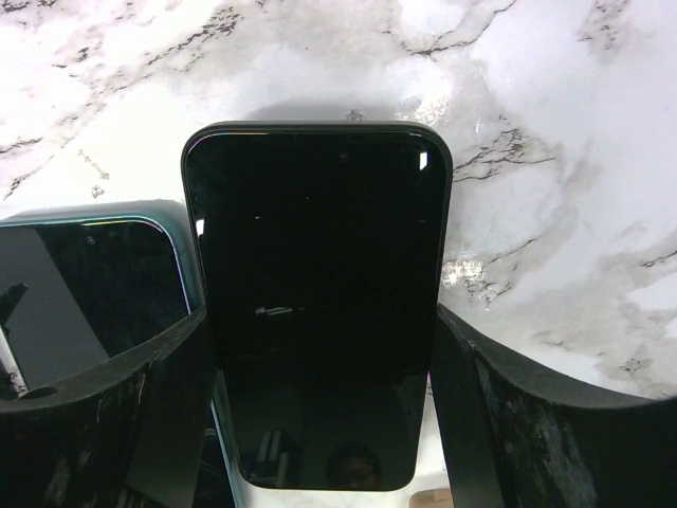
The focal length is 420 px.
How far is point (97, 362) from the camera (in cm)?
15.1
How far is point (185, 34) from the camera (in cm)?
12.4
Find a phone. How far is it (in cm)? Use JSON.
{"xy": [318, 219], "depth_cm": 11.9}
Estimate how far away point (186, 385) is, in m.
0.11
